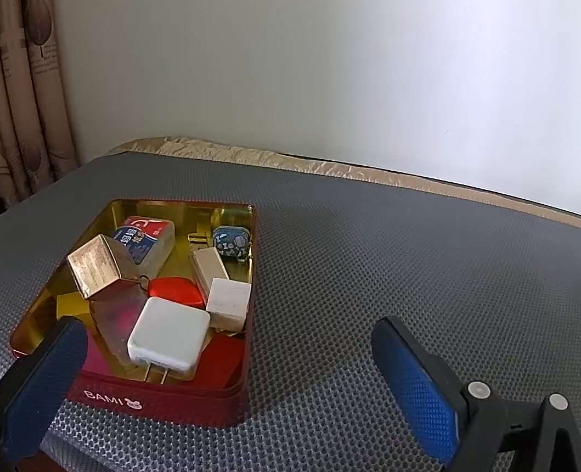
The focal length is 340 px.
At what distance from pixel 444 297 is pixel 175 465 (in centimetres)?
30.3

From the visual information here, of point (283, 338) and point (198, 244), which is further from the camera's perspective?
point (198, 244)

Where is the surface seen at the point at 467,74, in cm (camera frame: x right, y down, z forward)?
(32.8, -27.5, 48.9)

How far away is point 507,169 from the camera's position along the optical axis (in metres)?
0.555

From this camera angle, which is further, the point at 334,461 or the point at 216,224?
the point at 216,224

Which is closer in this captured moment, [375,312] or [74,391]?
[74,391]

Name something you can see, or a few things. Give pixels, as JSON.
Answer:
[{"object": "grey mesh mat", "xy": [396, 286]}]

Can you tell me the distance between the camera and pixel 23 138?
65.2 centimetres

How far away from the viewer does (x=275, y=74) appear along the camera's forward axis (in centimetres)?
58.8

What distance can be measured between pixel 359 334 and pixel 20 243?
441 mm

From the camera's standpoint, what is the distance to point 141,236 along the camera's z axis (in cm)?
31.3

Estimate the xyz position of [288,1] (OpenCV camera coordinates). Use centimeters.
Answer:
(1.5, -41.9, 50.2)

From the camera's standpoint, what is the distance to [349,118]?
59.8cm

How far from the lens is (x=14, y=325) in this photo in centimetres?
24.0

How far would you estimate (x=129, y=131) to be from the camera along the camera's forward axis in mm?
740

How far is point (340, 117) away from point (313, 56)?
0.407 ft

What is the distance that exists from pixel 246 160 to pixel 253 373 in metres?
0.449

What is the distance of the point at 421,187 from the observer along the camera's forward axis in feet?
1.839
